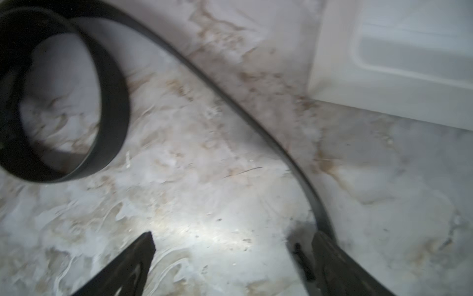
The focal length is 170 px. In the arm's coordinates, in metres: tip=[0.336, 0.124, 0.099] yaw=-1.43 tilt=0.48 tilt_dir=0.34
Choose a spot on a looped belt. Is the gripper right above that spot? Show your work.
Looped belt: at (112, 107)
Spot straight below the gripper: (241, 198)
Offset right in the picture ≈ -0.126 m
Offset up in the picture ≈ 0.086 m
Picture right, in the arm's axes = (cos(yaw), sin(yaw)) = (cos(-1.43), sin(-1.43)) = (0.140, -0.990)
Picture up, in the arm's axes = (-sin(yaw), cos(yaw)) = (0.990, 0.140)
Move = offset right × picture right + offset up × picture up = -0.126 × (0.140, -0.990) + 0.086 × (0.990, 0.140) = (0.067, 0.137) m
Goal = tip + move = (0.336, 0.124) + (0.067, 0.137) = (0.403, 0.261) m
Length of the move = √(0.067² + 0.137²) = 0.153 m
Lined up (within 0.02 m)? 0.153 ≥ 0.02, so no
